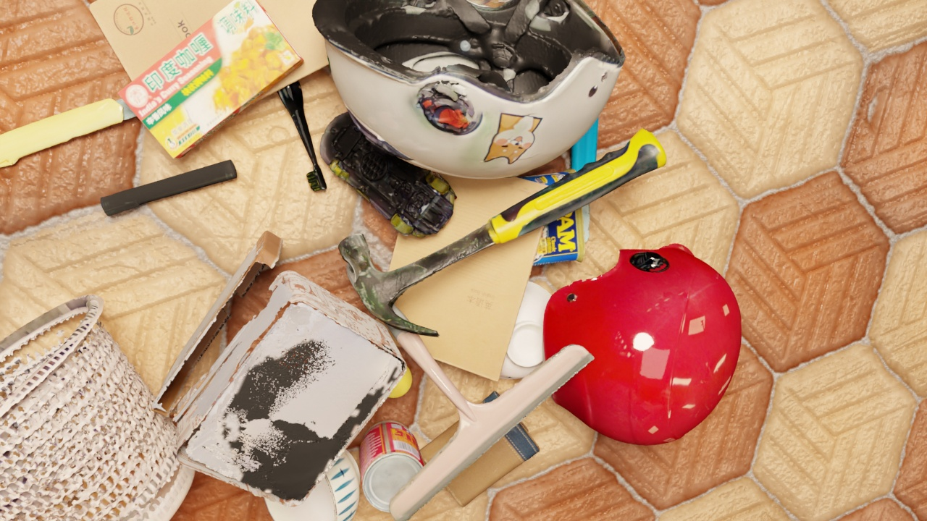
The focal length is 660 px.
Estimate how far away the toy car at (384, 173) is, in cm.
68.3
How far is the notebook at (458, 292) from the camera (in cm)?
69.9
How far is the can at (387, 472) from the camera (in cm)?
71.4
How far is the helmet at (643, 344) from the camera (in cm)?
69.8
